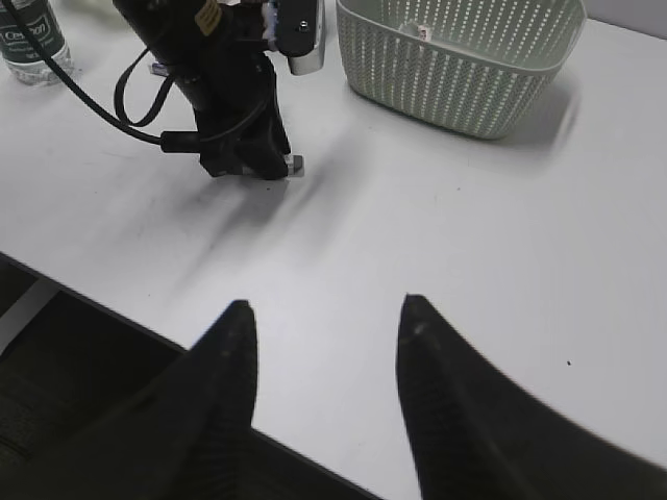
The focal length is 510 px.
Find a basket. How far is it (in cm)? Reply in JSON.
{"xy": [464, 67], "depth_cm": 41.2}
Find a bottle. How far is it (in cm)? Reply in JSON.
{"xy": [24, 61], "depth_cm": 47.4}
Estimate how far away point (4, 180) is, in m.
0.43
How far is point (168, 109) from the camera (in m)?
0.49
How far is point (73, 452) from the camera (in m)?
0.06
